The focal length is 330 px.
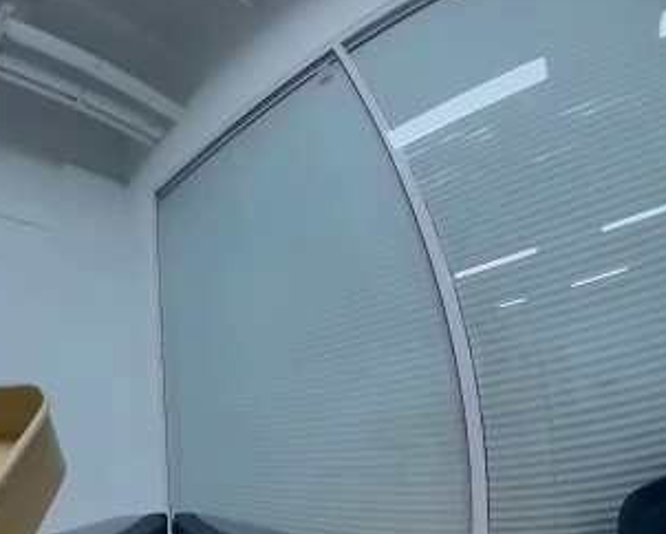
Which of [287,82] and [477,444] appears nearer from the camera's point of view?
[477,444]

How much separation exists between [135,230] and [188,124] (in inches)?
24.11

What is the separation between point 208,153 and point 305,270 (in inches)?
31.41

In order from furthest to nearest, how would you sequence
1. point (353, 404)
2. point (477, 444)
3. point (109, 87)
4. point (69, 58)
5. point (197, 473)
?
point (109, 87) > point (69, 58) > point (197, 473) > point (353, 404) > point (477, 444)

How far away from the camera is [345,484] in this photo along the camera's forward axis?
778 mm

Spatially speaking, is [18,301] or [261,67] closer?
[18,301]

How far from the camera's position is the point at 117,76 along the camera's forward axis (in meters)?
1.294

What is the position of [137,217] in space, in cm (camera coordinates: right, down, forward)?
(-97.7, -30.4, 156.0)

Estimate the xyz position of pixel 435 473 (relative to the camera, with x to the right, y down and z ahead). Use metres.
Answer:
(0.267, 0.444, 0.719)

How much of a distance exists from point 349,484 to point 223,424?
1.505 feet

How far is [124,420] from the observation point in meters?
1.077

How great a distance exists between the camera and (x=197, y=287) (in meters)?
1.227

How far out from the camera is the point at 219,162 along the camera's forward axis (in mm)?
1390

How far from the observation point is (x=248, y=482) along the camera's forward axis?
0.874 m

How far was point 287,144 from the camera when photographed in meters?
1.239

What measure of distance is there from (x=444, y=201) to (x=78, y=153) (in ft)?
5.893

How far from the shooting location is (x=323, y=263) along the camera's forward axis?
3.363 ft

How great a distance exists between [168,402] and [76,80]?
156.7cm

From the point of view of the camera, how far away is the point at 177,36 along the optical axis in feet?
6.337

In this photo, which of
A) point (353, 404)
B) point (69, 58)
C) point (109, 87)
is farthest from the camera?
point (109, 87)

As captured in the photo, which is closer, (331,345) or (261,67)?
(331,345)

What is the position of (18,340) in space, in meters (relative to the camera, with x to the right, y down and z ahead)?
(-1.118, 0.226, 0.826)

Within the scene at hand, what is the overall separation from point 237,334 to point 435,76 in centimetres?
101.6
